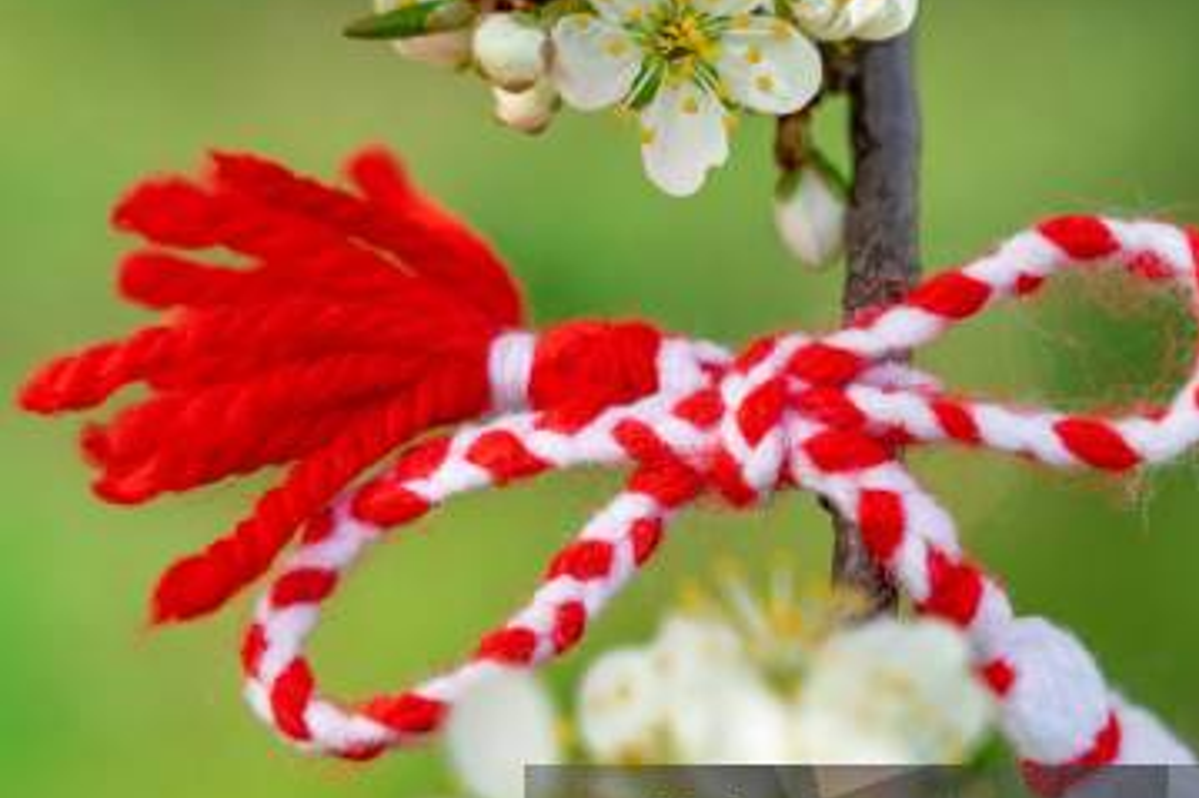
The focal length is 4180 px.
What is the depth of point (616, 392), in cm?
28.4
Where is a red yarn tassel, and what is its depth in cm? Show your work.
Location: (282, 352)
Edge pixels: (101, 499), (449, 218)
Apparent size = √((449 − 101)² + (499 − 218)²) = 447 px
Physical size ≈ 3.0 cm
Distance from the camera = focal length × physical size / apparent size = 4180 × 3.0 / 447 = 28.1 cm
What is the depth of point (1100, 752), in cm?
27.6
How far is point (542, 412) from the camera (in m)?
0.284
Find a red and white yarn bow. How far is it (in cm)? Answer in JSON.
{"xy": [586, 395], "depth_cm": 28.3}
